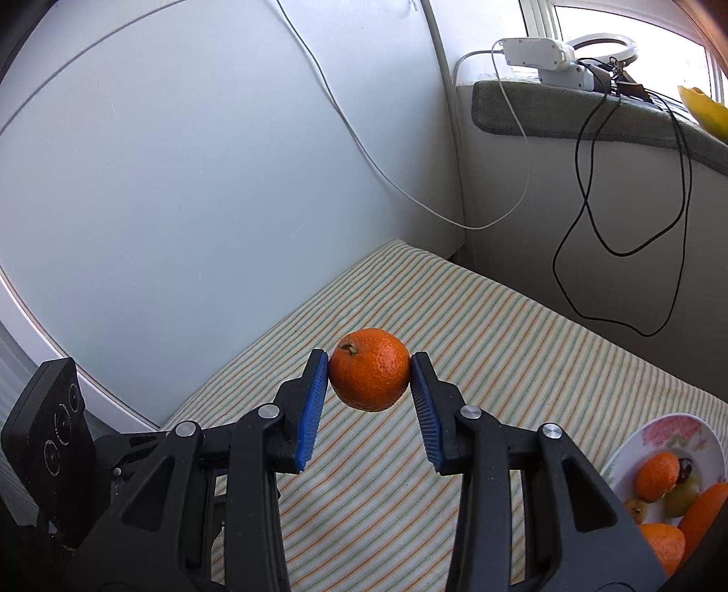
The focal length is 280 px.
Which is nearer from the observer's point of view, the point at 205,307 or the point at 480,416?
the point at 480,416

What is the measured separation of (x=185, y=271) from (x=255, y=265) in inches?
3.15

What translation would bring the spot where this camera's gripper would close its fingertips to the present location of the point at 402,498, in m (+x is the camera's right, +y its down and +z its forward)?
(0.024, 0.108, 0.022)

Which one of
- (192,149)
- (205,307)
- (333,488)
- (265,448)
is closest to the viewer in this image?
(265,448)

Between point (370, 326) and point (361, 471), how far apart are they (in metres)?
0.14

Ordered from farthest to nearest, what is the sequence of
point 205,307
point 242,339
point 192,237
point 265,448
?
point 242,339, point 205,307, point 192,237, point 265,448

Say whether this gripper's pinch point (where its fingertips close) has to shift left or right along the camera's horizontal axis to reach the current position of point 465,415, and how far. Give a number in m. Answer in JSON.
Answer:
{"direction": "right", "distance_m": 0.030}

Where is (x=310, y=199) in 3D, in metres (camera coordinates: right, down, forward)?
(-0.062, -0.099, 0.303)

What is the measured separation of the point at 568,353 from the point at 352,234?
28.5 centimetres

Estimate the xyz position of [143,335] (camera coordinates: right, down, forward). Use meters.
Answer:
(-0.238, 0.052, 0.227)

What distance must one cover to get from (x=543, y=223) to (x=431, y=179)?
0.19 meters

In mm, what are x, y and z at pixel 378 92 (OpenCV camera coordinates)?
(16, -247, 292)

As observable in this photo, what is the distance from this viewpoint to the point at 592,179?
9.94 inches

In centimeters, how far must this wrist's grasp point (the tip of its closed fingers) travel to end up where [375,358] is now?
2.3

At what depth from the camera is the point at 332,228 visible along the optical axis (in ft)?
1.11

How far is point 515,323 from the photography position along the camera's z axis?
23.2cm

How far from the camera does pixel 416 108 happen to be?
1.106 ft

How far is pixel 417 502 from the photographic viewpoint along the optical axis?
0.15 meters

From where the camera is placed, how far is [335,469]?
17.8 centimetres

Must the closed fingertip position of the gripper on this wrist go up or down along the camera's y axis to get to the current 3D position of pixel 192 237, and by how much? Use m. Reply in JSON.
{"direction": "up", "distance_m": 0.085}

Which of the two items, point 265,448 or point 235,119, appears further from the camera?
point 235,119

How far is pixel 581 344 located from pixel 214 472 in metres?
0.27

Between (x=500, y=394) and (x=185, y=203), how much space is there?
12.59 inches

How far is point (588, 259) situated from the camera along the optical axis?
1.055ft

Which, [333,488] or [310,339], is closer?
[333,488]

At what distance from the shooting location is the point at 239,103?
20.6 centimetres

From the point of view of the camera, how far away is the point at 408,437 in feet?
0.61
